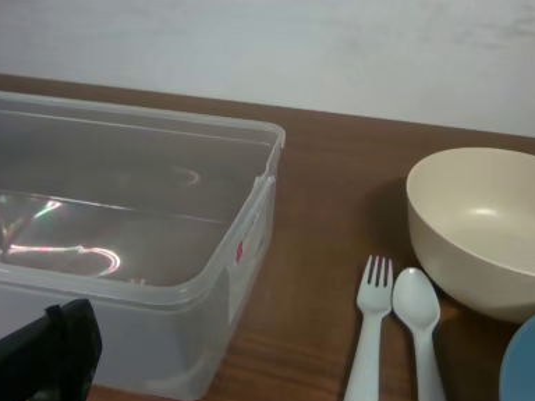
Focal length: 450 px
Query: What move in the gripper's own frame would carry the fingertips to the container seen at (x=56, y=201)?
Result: left 9.6 inches, then down 5.4 inches, then forward 11.4 inches
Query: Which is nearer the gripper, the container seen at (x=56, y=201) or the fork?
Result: the fork
